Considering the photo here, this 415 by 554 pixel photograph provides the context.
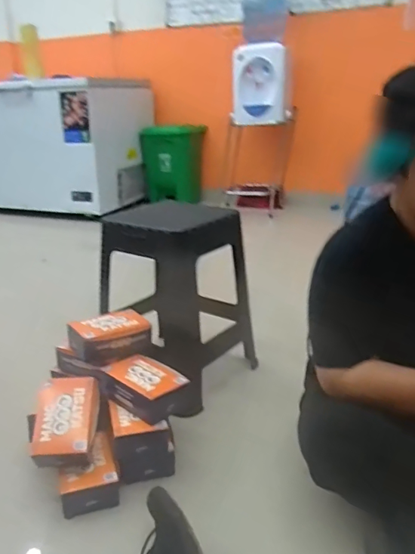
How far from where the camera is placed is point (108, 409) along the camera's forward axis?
1004 mm

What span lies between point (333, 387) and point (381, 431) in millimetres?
226

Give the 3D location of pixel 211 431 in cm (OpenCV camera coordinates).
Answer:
(1.0, 38.7, 118.0)

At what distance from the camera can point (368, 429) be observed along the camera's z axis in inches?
38.89

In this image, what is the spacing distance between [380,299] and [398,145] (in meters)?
0.274

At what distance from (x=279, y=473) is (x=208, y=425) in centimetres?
20.3

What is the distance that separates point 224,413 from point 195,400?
3.24 inches

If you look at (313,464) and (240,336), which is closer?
(313,464)

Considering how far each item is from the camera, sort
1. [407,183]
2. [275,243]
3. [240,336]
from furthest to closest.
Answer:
[275,243], [240,336], [407,183]

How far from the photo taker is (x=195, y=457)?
1090 millimetres

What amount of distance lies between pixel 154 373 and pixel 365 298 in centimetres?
46.1

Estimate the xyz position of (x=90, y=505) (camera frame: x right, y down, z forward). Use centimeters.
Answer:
(-22.8, 44.3, 89.6)

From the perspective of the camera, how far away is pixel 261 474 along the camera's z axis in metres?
1.113

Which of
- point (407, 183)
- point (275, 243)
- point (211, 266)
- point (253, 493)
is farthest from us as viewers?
point (275, 243)

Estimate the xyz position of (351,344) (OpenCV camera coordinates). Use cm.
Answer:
(27.7, 13.1, 93.9)

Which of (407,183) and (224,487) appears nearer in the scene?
(407,183)

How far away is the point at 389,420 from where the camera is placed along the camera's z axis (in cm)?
98.1

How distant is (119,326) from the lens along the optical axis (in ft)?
3.590

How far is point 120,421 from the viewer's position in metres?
0.958

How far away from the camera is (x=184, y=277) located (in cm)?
148.2

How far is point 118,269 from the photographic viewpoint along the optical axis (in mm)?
1315

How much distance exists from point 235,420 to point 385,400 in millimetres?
509

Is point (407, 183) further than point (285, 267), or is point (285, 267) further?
point (285, 267)
